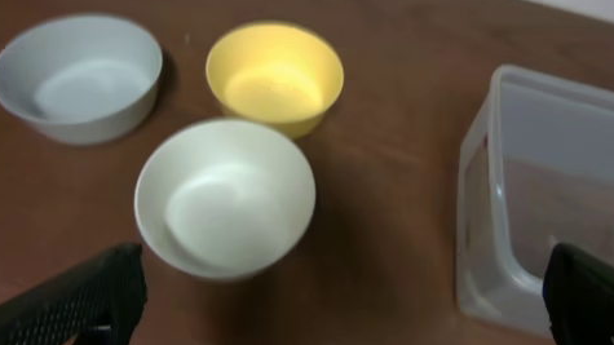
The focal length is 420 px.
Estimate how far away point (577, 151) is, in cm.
39.1
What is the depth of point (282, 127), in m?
0.35
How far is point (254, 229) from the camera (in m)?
0.32
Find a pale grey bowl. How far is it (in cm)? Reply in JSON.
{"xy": [76, 75], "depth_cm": 37.8}
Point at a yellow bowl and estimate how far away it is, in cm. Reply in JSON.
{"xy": [274, 78], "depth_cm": 42.1}
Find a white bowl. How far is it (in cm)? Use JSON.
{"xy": [224, 195], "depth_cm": 32.9}
